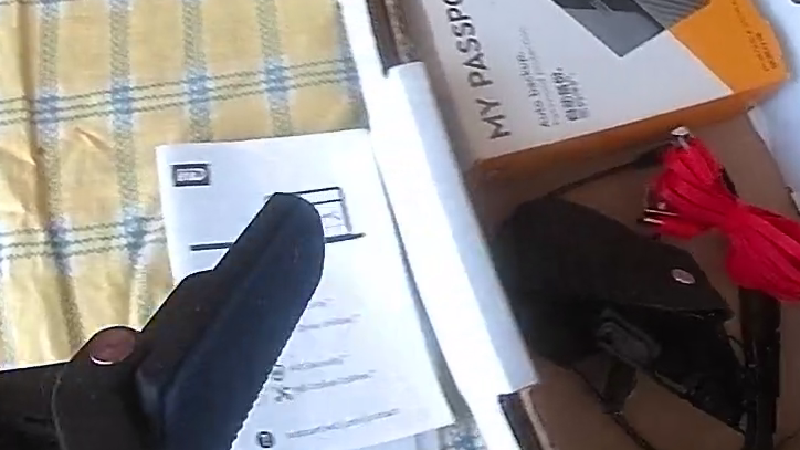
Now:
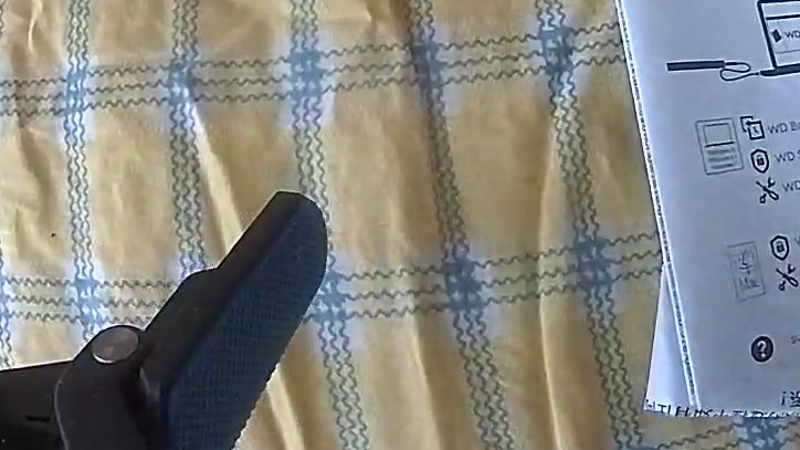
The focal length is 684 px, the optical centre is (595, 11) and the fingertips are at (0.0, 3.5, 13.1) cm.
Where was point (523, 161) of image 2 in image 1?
[116, 309]
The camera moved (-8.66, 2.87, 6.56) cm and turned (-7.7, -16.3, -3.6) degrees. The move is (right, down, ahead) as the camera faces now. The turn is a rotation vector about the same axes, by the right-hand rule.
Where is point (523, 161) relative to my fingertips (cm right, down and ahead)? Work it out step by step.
Same point in image 1: (116, 309)
Lens distortion: too large to triangulate
Estimated depth ≈ 14.0 cm
Right of the camera = (x − centre x) × depth / focal length = (523 − 595) × 14.0 / 684 = -1.5 cm
Down from the camera = (y − centre y) × depth / focal length = (161 − 11) × 14.0 / 684 = 3.1 cm
From the fingertips = (right, down, depth) − fingertips = (-1.5, 3.1, 14.0) − (0.0, 3.5, 13.1) = (-1.5, -0.4, 0.9) cm
Is that point where the fingertips would close? maybe
